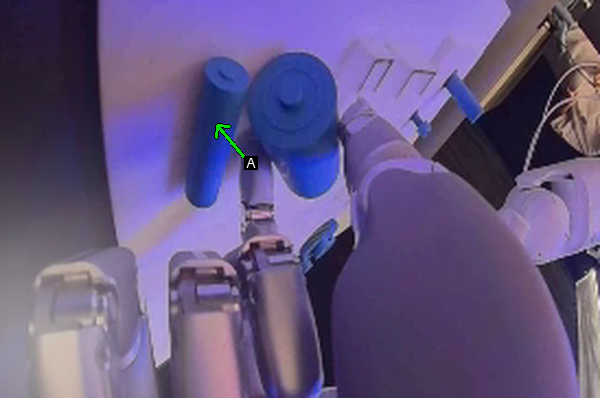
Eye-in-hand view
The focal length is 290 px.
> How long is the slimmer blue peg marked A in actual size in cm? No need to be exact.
5
